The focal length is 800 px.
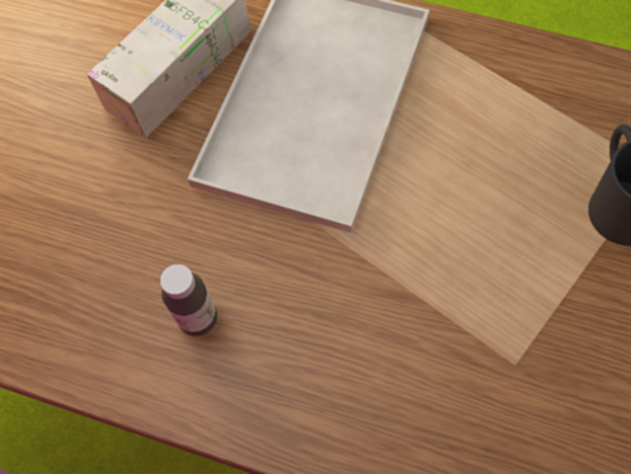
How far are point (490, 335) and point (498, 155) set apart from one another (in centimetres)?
21.8

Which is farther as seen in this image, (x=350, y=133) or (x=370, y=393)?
(x=350, y=133)

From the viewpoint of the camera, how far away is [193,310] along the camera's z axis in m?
0.784

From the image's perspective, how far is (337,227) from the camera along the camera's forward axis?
885 mm

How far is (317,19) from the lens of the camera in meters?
1.013

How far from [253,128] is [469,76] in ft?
0.883

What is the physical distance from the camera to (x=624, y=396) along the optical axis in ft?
2.601

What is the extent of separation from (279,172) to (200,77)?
0.164 meters

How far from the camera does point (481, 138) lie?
36.56 inches

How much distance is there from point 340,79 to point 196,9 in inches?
7.38

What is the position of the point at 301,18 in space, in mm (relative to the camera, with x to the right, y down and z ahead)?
(-18, -276, 1015)

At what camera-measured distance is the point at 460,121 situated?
0.940 m

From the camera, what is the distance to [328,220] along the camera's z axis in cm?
87.7

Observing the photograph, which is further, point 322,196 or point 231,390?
point 322,196

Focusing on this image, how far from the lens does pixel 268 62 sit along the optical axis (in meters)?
0.988

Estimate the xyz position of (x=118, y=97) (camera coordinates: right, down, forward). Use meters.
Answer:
(-0.219, -0.155, 0.901)
